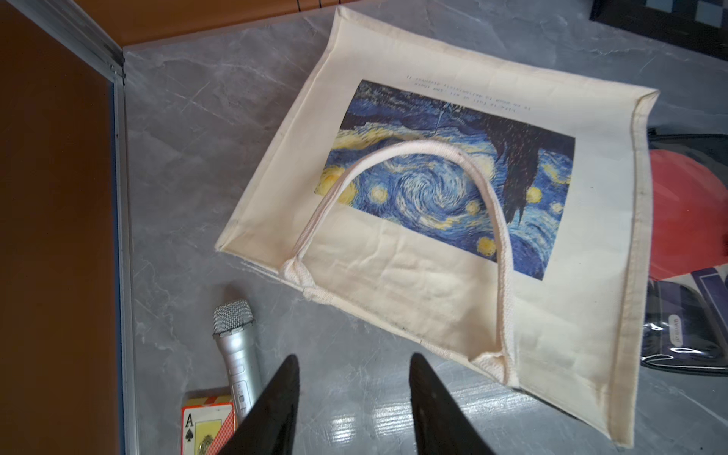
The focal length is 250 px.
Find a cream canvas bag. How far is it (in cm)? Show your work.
Location: (433, 275)
Edges: (292, 105), (647, 273)
Size in the image = √((647 - 292)² + (273 - 105)²) = 393 px
Physical size ≈ 38.1 cm
Distance from the camera = focal length · physical size / size in the image = 250 · 38.1 / 393 = 24.2 cm
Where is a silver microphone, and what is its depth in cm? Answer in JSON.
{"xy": [236, 342], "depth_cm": 29.9}
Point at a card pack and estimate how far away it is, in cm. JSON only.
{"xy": [205, 425], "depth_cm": 30.4}
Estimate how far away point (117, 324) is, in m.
0.347
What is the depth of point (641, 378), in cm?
32.5
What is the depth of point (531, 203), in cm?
24.5
